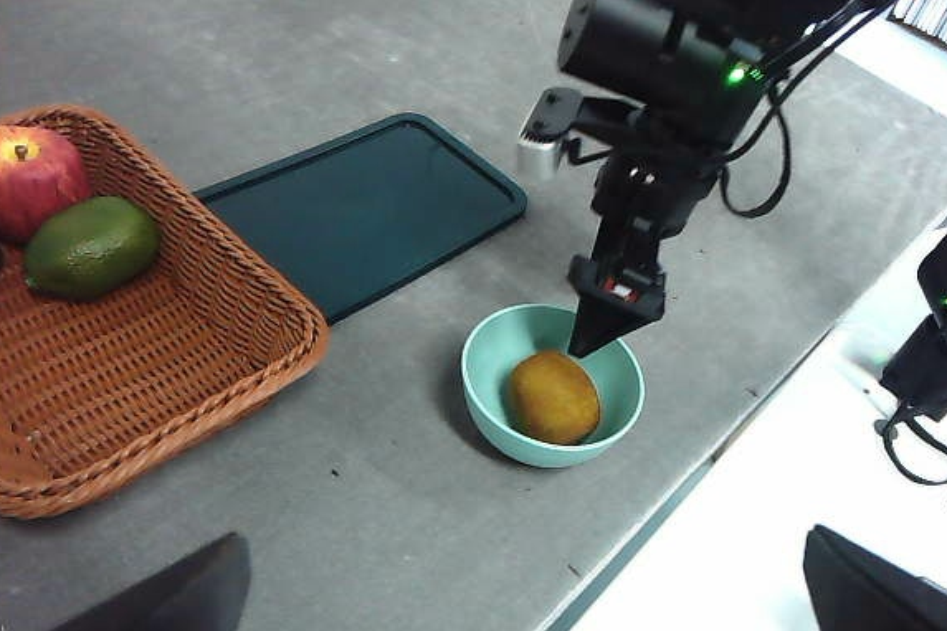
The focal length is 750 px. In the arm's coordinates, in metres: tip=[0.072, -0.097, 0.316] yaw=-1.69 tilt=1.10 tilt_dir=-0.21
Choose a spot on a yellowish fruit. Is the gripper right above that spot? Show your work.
Yellowish fruit: at (556, 398)
Spot straight below the gripper: below the image
Error right in the image ≈ 0.061 m
Error up in the image ≈ 0.248 m
Image right, in the arm's axes = (cos(yaw), sin(yaw)) = (cos(-1.69), sin(-1.69)) = (-0.119, -0.993)
Image up, in the arm's axes = (-sin(yaw), cos(yaw)) = (0.993, -0.119)
Move = error right × image right + error up × image up = 0.061 × (-0.119, -0.993) + 0.248 × (0.993, -0.119) = (0.239, -0.090) m
Target = tip + move = (0.072, -0.097) + (0.239, -0.090) = (0.311, -0.187) m
Distance to move = √(0.239² + (-0.090)²) = 0.255 m
Lined up (within 0.02 m)? 0.255 ≥ 0.02, so no
